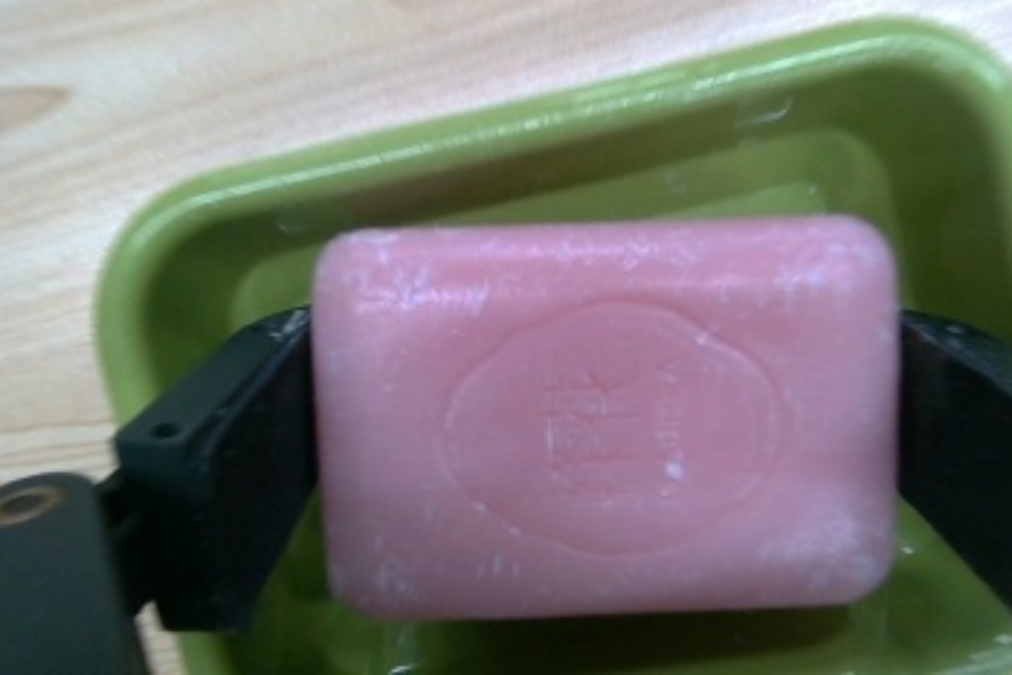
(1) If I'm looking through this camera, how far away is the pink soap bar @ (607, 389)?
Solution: It's 7.3cm away.
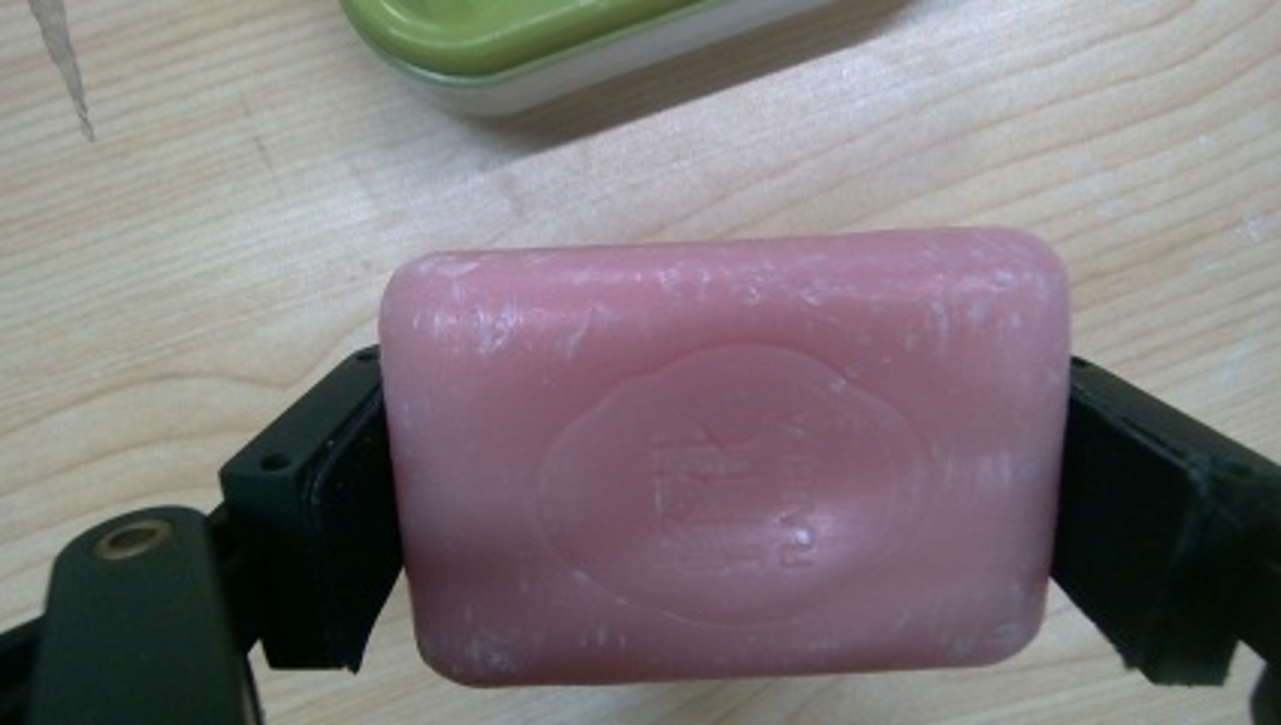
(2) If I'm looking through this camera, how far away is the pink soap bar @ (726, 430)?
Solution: It's 7.2cm away.
